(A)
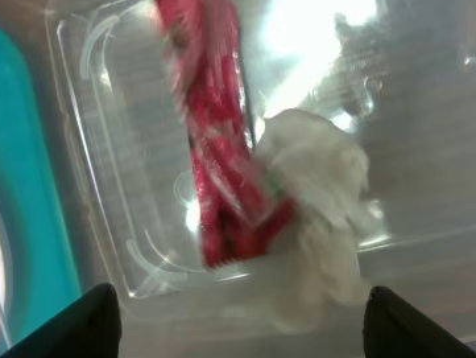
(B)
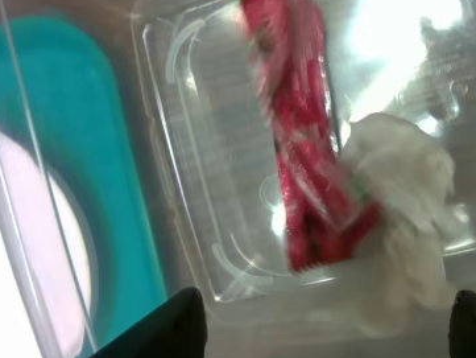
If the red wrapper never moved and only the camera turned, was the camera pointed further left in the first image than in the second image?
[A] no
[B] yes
[A] no

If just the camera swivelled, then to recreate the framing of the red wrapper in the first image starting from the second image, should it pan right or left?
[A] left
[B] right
[B] right

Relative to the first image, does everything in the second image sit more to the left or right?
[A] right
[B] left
[A] right

